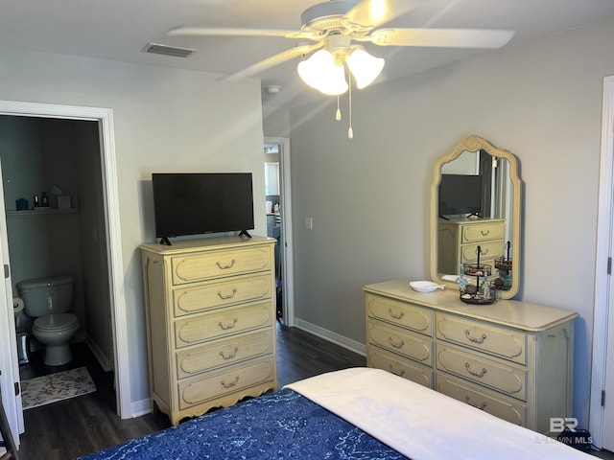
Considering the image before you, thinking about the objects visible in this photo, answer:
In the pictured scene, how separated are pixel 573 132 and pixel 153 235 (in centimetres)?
273

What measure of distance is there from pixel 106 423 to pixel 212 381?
0.77 meters

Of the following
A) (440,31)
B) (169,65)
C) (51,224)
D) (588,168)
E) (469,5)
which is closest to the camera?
(440,31)

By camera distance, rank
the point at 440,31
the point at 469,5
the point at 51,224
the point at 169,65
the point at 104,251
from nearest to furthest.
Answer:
the point at 440,31 → the point at 469,5 → the point at 169,65 → the point at 104,251 → the point at 51,224

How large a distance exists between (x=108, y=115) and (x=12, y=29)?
729 millimetres

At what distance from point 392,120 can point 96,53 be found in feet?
7.11

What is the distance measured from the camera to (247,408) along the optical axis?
183 centimetres

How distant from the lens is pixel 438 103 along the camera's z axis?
10.7 feet

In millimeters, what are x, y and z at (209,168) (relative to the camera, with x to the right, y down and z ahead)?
(-729, -463, 3385)

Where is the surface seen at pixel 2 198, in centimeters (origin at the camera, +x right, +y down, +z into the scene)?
(-181, -19, 270)

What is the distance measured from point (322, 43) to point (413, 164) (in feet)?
6.51

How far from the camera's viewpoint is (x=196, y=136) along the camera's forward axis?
3314 millimetres

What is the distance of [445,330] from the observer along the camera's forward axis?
2.75 m

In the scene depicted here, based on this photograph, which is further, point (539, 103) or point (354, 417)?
point (539, 103)

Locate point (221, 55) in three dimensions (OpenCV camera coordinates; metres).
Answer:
(-0.54, -1.11, 2.87)

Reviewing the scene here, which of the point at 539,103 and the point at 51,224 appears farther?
the point at 51,224

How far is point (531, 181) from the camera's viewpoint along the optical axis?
2766 millimetres

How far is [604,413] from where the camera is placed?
253cm

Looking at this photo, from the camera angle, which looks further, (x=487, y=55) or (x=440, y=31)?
(x=487, y=55)

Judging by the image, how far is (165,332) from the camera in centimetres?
283

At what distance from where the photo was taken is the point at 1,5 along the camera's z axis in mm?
1997

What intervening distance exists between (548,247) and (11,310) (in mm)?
3276

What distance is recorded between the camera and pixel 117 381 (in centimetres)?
312
